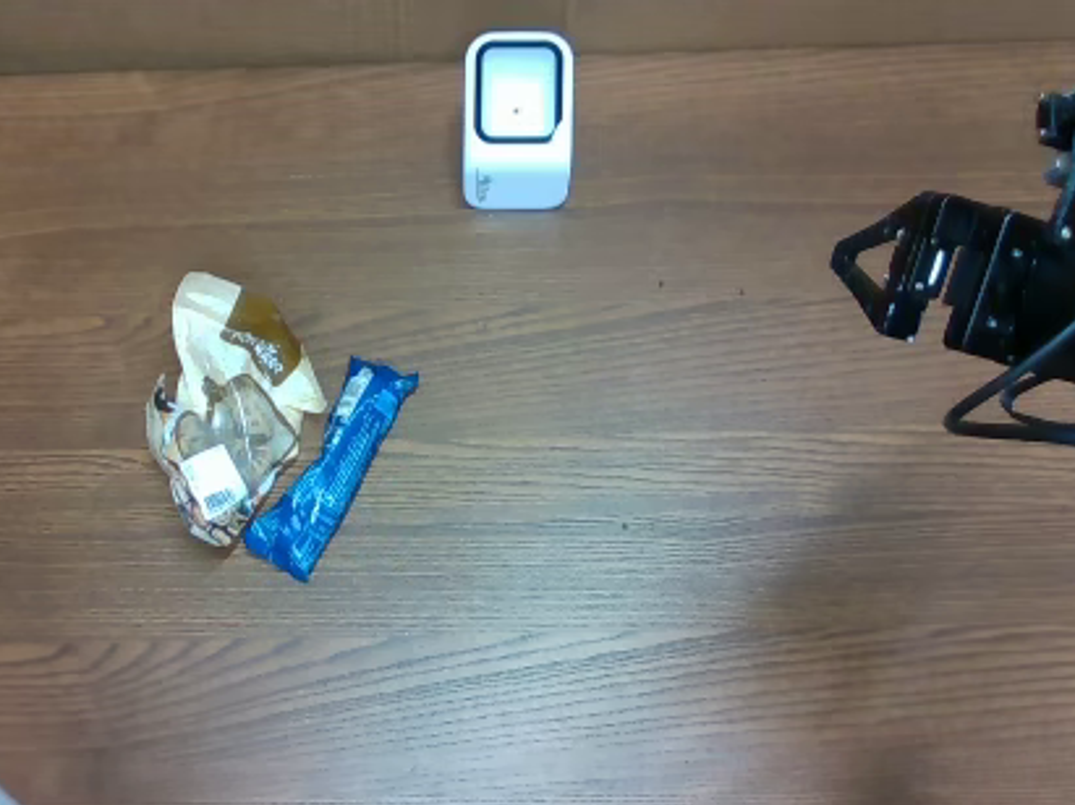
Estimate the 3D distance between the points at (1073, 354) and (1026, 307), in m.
0.030
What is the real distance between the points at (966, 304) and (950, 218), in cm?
4.1
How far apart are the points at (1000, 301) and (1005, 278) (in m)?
0.011
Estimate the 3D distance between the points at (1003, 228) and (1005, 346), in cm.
5.6
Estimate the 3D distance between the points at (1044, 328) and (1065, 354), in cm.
1.4
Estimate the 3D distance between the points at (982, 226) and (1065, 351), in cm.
6.6
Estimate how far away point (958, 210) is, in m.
0.544
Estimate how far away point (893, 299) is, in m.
0.552
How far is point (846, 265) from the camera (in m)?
0.608
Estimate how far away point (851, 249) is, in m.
0.602
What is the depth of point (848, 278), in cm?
60.0
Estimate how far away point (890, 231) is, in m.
0.567
